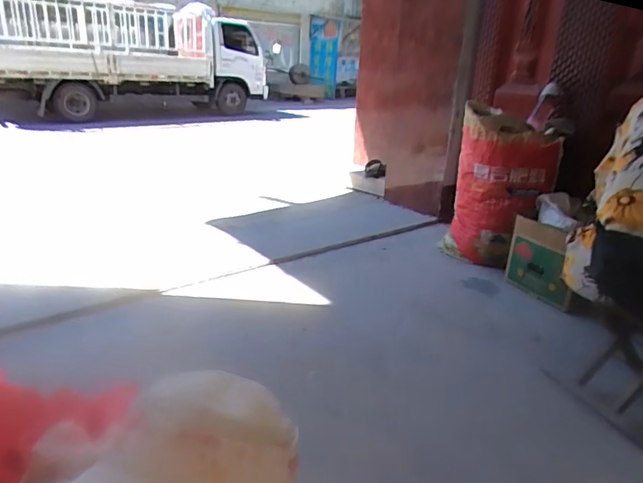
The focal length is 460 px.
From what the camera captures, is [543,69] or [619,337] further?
[543,69]

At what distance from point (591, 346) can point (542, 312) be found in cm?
26.7

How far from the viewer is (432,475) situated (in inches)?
40.59

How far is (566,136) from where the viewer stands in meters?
1.747

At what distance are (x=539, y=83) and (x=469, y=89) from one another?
28.1cm

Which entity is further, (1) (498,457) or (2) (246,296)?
(2) (246,296)

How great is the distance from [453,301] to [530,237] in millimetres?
352

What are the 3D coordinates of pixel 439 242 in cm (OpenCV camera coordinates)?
(52.7, 0.3, 204.7)

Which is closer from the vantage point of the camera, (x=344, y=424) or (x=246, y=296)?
(x=344, y=424)

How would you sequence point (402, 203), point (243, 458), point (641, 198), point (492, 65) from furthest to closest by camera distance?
point (402, 203)
point (492, 65)
point (641, 198)
point (243, 458)

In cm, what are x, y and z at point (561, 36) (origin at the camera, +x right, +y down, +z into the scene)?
(90.7, -77.2, 173.7)

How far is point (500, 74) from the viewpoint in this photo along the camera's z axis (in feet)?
6.443

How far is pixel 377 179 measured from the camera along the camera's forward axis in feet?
9.458

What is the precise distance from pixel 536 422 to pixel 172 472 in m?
0.995

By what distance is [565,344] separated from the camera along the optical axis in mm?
1299

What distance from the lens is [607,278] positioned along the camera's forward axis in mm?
1024

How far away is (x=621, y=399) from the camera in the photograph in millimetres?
1059

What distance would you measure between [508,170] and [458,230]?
34.4cm

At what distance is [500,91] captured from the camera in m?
1.922

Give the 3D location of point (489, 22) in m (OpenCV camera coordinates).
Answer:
(0.700, -0.911, 1.912)

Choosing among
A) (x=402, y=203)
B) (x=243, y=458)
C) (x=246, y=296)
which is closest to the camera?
(x=243, y=458)

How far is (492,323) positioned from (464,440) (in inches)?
20.74

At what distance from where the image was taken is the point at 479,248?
187.5cm
